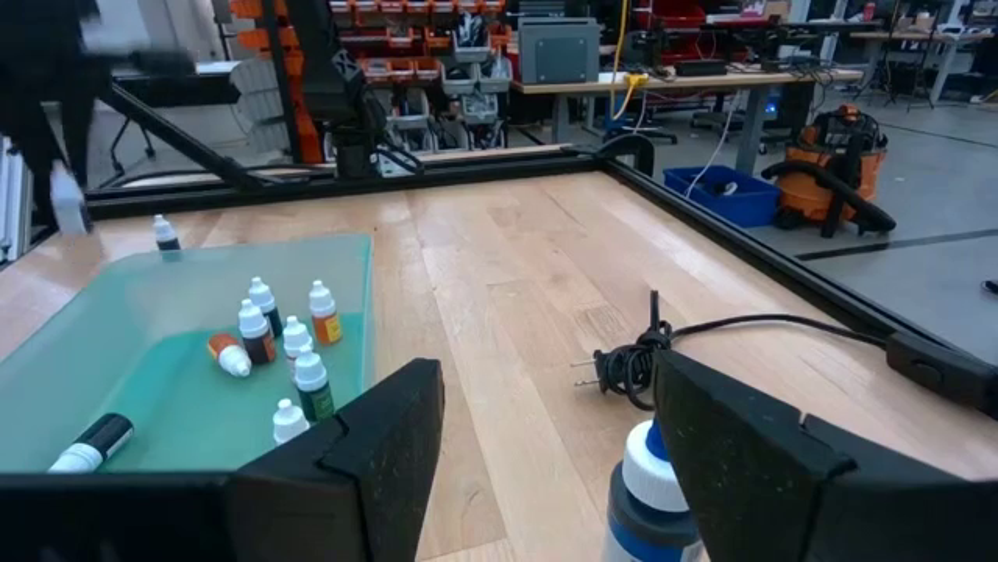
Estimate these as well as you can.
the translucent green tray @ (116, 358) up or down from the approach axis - down
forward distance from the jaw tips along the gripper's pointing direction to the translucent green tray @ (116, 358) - 8.6 inches
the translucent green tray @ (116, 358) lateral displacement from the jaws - 11.3 inches to the left
